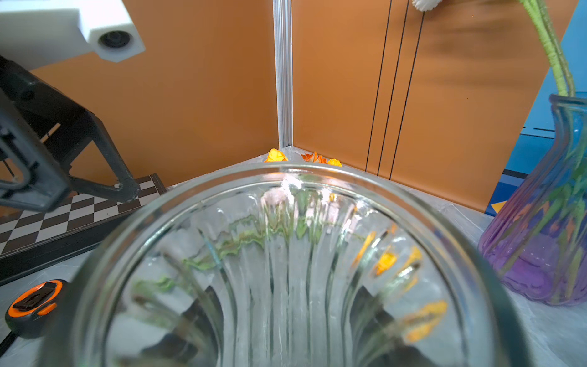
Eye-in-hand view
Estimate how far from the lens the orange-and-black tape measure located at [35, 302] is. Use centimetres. 23.7cm
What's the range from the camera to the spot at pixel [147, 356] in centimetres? 6.5cm
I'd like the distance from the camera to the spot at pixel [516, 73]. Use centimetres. 37.2cm
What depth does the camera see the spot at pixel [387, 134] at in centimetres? 56.5cm
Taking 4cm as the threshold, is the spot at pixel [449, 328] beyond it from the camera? yes
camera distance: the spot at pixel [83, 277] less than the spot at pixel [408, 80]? yes
